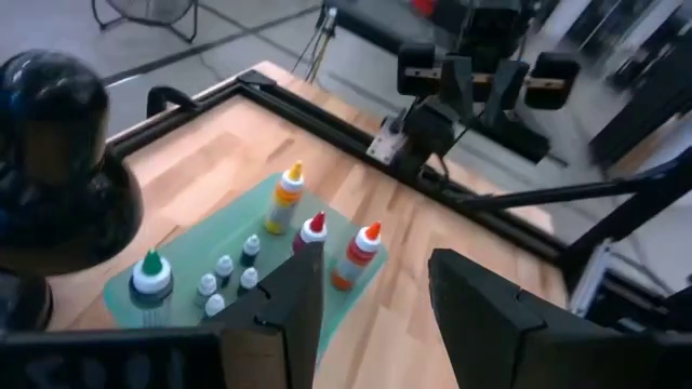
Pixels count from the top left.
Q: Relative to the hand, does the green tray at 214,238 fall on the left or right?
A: Pretty sure it's left.
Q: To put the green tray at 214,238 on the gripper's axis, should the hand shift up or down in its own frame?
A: Move the gripper down.
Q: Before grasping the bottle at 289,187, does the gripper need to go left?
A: yep
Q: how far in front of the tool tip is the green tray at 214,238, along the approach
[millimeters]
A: Approximately 301 mm.
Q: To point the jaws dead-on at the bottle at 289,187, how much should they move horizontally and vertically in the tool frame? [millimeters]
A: Move the gripper 84 mm left and 78 mm down.
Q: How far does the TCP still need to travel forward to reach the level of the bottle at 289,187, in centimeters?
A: 30.8 cm in the pointing direction.
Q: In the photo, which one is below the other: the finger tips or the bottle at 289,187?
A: The finger tips appear below the bottle at 289,187 in the photo.
